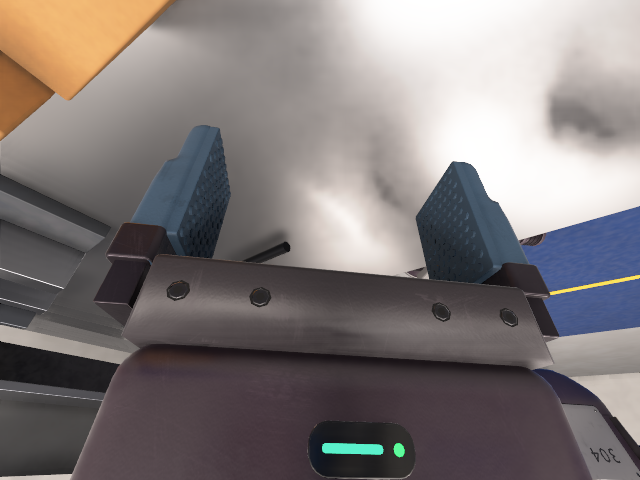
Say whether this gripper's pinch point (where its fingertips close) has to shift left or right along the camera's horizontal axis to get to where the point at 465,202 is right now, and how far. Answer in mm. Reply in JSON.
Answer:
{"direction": "right", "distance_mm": 49}

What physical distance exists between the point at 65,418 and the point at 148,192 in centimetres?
151.3

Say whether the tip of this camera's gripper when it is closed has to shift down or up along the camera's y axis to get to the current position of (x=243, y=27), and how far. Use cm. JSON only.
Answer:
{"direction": "up", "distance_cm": 16.3}

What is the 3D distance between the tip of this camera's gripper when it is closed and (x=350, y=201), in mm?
304

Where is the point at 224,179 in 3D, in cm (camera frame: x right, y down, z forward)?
(-4.1, -2.6, 12.0)

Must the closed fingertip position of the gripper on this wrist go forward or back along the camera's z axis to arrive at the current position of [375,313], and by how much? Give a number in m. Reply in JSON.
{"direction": "back", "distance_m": 0.063}

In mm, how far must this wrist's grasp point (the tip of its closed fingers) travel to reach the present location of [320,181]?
275

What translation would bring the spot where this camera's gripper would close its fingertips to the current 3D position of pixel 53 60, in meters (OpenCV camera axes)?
(-0.151, -0.070, 0.024)

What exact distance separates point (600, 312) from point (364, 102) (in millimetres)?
3809

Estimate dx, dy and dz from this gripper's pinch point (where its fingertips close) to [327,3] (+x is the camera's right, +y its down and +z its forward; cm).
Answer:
(0.0, -17.1, 10.7)

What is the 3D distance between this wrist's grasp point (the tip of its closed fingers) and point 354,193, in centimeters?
29.2

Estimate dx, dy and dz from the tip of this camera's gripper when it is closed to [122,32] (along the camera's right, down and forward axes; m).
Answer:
(-0.105, -0.076, 0.012)

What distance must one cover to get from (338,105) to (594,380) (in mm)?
7360

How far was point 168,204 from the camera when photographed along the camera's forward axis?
0.082 metres

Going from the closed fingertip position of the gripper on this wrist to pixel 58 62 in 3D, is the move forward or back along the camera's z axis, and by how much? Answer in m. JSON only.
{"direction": "forward", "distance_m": 0.025}

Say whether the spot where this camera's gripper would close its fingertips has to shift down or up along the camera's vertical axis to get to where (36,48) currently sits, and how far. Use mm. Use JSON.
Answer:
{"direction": "up", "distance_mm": 73}

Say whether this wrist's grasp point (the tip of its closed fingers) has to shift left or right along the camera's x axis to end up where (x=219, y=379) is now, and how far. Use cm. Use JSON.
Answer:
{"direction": "left", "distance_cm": 2.5}

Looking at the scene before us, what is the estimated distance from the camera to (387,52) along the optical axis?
264 millimetres

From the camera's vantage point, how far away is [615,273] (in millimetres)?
2179

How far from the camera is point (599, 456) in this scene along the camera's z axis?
563 mm
